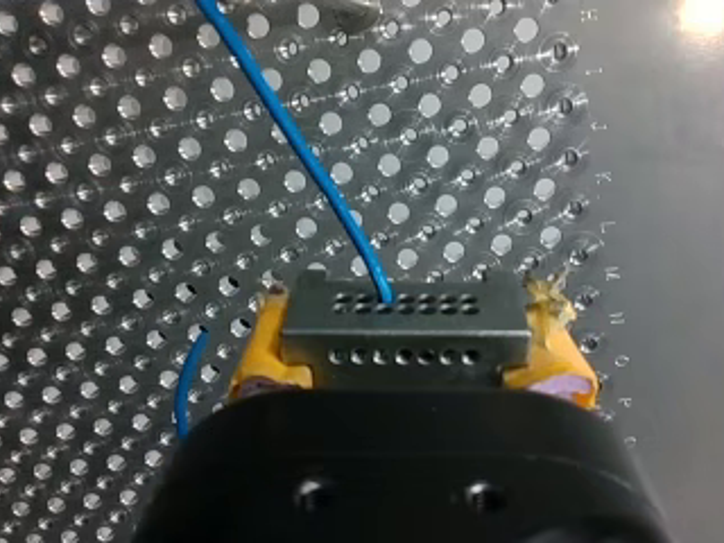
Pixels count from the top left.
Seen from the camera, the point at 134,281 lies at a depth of 0.310 metres.
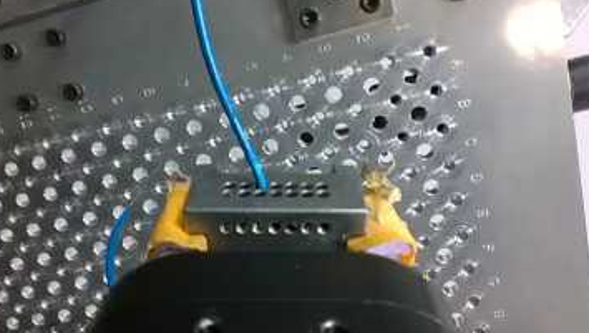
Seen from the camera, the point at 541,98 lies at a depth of 0.269 metres.
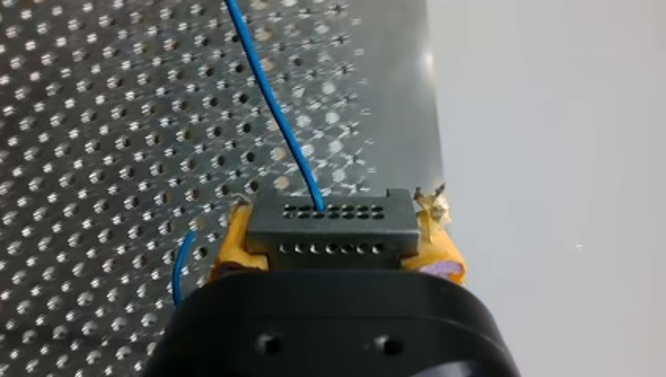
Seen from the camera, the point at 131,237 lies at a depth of 0.325 metres.
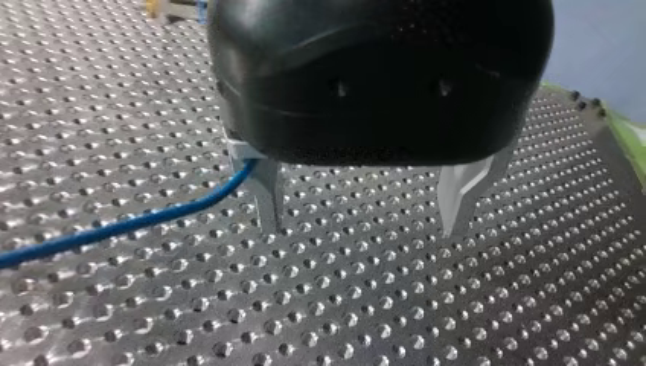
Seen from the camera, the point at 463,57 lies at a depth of 0.075 metres.
